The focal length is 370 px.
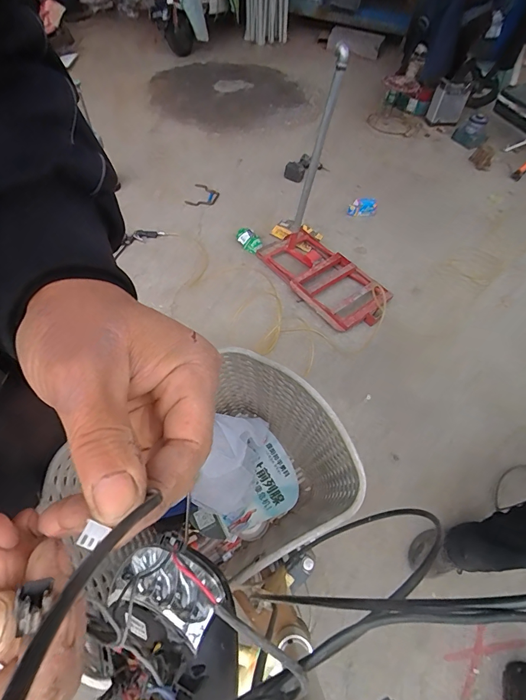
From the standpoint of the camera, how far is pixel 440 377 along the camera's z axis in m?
1.464

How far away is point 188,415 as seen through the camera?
0.156m

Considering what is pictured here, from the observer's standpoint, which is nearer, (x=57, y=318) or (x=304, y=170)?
(x=57, y=318)

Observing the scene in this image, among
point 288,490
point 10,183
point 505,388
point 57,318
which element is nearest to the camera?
point 57,318

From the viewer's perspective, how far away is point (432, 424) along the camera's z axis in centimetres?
136.0

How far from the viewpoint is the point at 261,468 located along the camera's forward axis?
2.026 feet

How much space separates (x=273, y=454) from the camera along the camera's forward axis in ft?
2.056

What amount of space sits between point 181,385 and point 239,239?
1.706 metres

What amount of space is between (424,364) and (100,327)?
1.522 m

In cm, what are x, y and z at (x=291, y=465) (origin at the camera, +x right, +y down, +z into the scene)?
(4.6, 19.1, 61.3)

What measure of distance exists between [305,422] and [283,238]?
4.507 ft

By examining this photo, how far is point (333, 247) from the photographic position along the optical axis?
6.129 ft

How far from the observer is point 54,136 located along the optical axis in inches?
9.26

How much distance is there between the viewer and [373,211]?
1.939m

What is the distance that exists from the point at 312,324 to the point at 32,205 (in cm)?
138.8

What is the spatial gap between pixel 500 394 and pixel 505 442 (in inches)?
8.13

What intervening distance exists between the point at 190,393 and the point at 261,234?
1784 millimetres

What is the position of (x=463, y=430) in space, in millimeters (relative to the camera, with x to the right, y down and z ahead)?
(736, 296, 1360)

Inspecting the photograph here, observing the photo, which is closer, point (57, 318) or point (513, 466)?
point (57, 318)

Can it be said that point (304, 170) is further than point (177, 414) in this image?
Yes

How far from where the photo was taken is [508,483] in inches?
48.53

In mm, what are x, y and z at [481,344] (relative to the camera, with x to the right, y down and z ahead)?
(974, -22, 1655)

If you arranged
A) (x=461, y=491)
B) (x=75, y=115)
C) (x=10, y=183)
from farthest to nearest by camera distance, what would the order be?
(x=461, y=491)
(x=75, y=115)
(x=10, y=183)
